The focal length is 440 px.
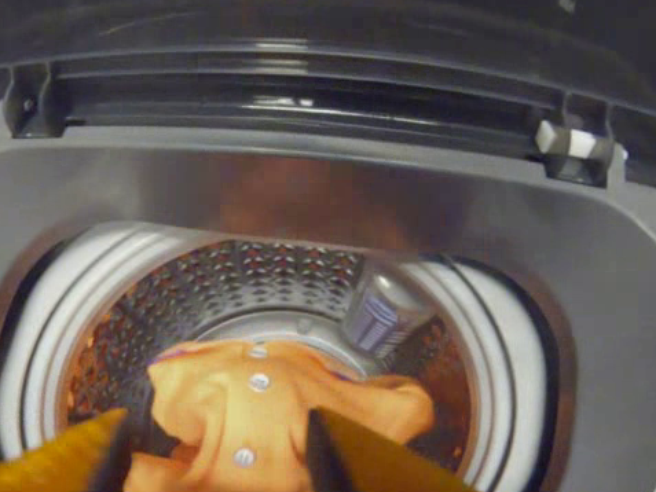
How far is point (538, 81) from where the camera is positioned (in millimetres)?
144

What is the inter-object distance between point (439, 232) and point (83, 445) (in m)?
0.165

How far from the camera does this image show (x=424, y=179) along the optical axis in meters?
0.161

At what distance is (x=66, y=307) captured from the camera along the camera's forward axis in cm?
21.8

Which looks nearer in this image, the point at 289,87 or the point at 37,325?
the point at 289,87

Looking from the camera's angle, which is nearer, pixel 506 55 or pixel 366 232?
pixel 506 55

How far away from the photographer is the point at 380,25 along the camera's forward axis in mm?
133

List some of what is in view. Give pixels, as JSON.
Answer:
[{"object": "perforated steel drum", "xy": [234, 286]}, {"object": "top-loading washing machine", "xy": [619, 293]}, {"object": "white ring", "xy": [35, 348]}]

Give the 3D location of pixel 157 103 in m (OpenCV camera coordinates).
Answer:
(-0.068, -0.068, 0.164)

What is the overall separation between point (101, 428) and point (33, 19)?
17.8 cm

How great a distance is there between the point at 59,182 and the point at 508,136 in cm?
20.0

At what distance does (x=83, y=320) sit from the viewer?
218 millimetres

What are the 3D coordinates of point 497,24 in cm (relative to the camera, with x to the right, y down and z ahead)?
(6.4, -8.6, 12.7)

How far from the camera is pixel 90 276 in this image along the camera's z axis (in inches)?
9.04

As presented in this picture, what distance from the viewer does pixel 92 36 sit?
134 mm

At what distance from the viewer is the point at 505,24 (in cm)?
12.6

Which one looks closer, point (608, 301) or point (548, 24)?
point (548, 24)

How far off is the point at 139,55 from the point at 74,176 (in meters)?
0.074
